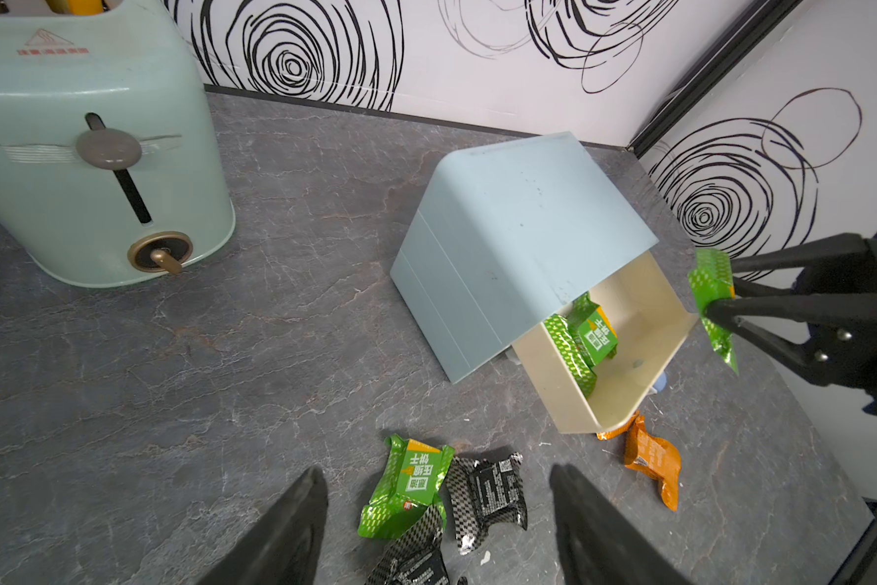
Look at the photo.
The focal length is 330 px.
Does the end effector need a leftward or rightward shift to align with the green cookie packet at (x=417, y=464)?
left

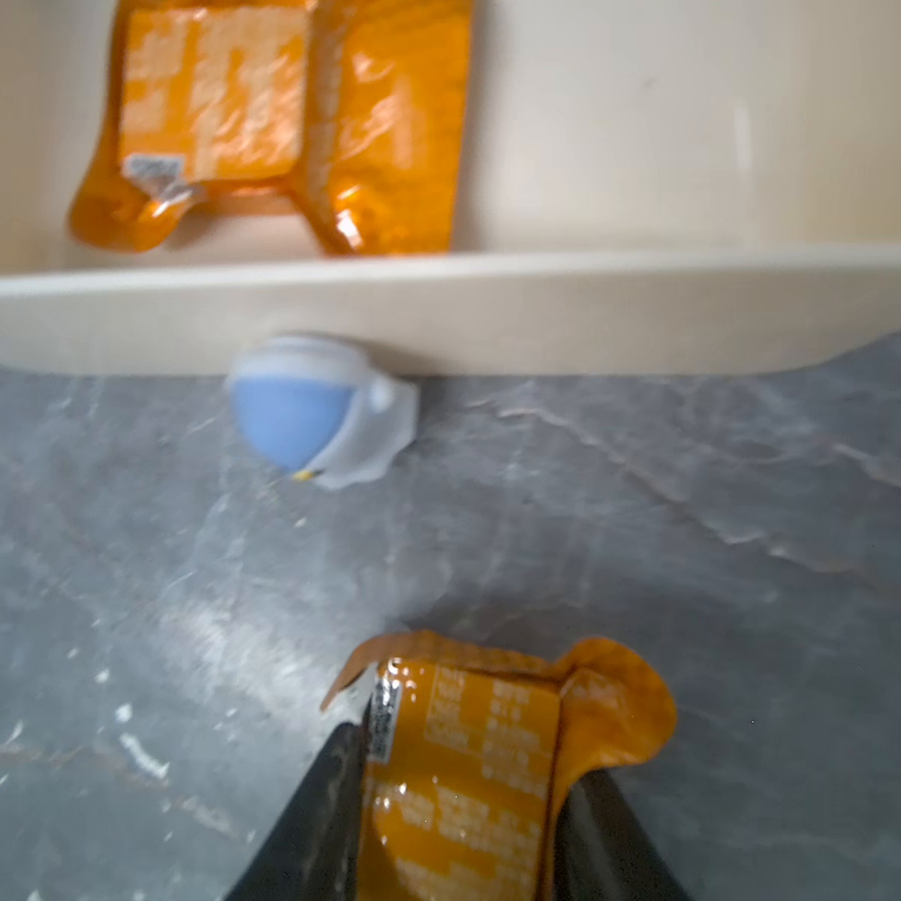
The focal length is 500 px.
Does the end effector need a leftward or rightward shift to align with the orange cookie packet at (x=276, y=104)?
left

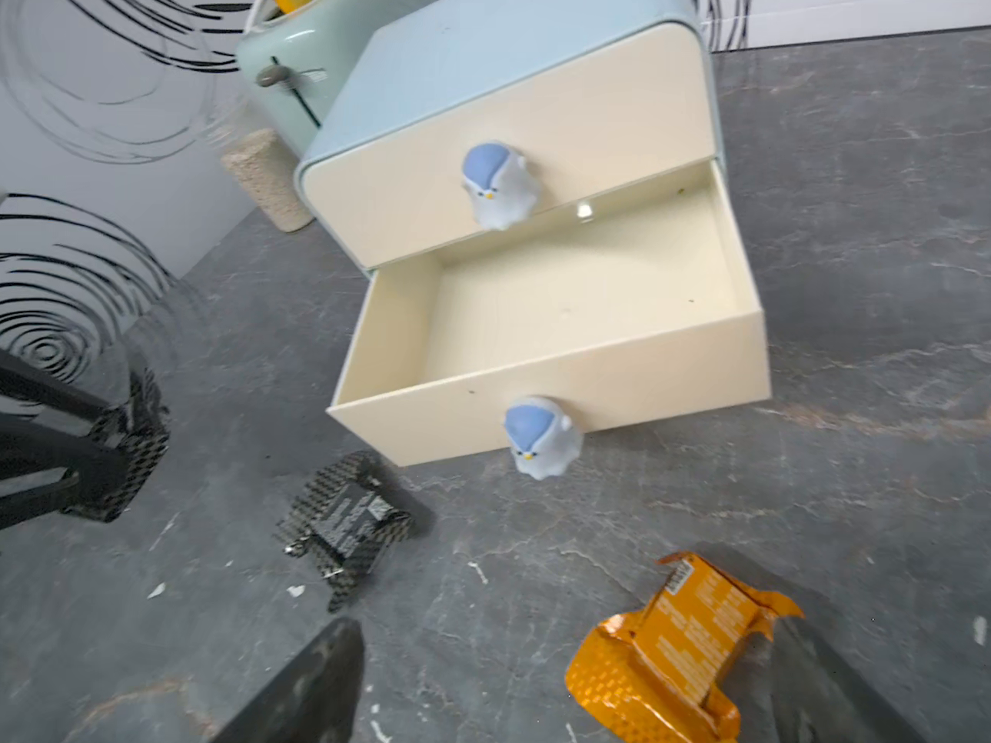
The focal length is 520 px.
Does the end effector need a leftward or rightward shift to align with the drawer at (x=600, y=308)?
right

